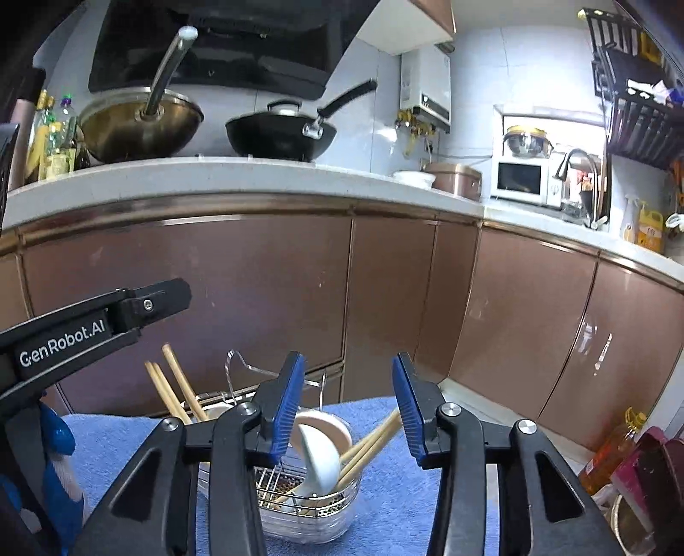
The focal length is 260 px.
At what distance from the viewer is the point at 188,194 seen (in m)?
0.276

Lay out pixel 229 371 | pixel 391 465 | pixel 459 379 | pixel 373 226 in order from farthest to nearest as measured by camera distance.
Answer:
pixel 459 379 → pixel 373 226 → pixel 229 371 → pixel 391 465

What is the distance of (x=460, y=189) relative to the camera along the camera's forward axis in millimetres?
1129

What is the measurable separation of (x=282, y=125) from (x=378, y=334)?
0.551 metres

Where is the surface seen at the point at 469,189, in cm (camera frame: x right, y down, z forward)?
(59.8, -50.0, 113.4)

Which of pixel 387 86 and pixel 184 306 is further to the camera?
pixel 387 86

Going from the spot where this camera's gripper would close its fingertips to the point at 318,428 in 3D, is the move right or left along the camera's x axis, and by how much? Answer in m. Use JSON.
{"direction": "left", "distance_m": 0.021}

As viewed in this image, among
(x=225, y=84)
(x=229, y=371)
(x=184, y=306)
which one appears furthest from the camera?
(x=225, y=84)

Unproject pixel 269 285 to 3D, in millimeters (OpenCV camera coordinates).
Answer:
(-122, -8, 397)

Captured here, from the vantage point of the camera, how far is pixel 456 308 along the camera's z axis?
2.844 feet

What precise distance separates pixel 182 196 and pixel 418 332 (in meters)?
0.670

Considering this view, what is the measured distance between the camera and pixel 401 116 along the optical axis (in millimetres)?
1126

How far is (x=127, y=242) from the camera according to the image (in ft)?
0.783

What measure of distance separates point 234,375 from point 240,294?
0.141m

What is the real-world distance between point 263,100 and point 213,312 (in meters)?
0.836

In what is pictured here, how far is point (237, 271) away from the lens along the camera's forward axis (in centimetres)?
35.5

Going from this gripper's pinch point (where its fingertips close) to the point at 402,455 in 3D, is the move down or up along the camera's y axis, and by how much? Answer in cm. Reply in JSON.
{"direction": "down", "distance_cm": 17.2}

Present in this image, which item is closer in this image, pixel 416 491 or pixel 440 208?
pixel 416 491

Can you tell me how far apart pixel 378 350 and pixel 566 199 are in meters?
1.154

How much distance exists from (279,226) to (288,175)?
7.9 centimetres

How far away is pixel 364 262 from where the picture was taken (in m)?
0.516

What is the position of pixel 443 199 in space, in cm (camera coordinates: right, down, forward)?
(24.8, -23.9, 62.4)

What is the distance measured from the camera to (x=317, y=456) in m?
0.122

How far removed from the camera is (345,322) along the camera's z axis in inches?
20.89

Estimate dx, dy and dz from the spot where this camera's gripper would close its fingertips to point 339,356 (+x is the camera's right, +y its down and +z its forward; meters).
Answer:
(-0.020, 0.102, 0.421)

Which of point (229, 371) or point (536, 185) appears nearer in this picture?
point (229, 371)

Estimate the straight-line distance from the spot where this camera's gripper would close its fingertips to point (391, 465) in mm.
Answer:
230
